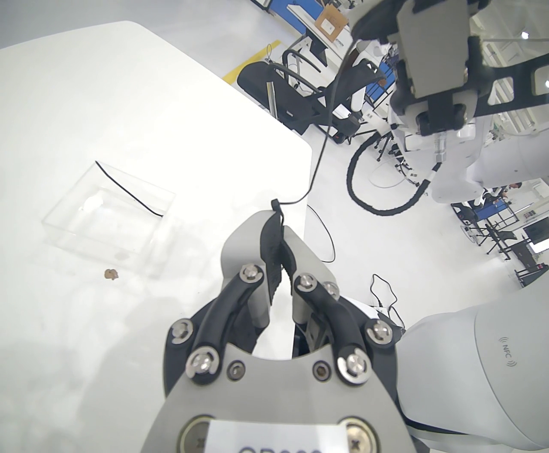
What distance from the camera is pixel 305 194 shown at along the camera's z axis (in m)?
0.492

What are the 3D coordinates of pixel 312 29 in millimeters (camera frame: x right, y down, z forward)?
(268, -1645, 1619)

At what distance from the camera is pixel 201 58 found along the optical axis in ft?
6.518

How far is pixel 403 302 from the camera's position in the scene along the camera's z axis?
172.1 cm

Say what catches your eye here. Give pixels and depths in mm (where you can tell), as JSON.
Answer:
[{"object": "zip tie", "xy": [322, 149]}, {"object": "brown crumb", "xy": [112, 273], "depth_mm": 213}, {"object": "white table", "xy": [85, 85], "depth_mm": 307}, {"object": "clear box", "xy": [85, 240]}, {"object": "black strip", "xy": [128, 192], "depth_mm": 267}]

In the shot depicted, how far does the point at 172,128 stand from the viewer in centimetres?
36.8

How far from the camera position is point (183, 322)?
7.3 cm

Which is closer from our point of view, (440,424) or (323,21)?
(440,424)

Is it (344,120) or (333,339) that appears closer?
(333,339)

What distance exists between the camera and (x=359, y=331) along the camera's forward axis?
6.8cm

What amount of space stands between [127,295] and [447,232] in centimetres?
397.3

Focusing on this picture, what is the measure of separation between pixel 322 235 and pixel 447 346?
133.8 centimetres

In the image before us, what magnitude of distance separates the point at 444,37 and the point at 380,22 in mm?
24

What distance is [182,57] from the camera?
0.502 meters

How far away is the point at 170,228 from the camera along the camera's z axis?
0.274 m

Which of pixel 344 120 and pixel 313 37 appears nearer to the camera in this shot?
pixel 313 37

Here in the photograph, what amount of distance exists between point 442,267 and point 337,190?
5.491 feet

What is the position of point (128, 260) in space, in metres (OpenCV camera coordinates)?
(-0.174, 0.039, 0.228)
